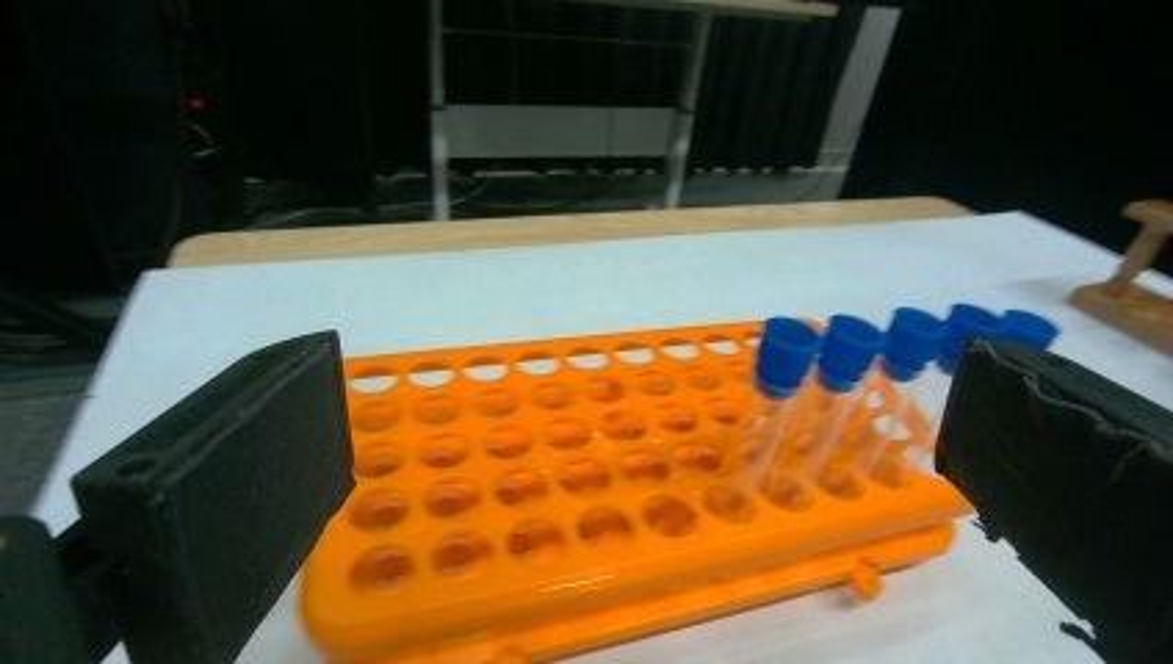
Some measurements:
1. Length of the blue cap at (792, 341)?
2.3 cm
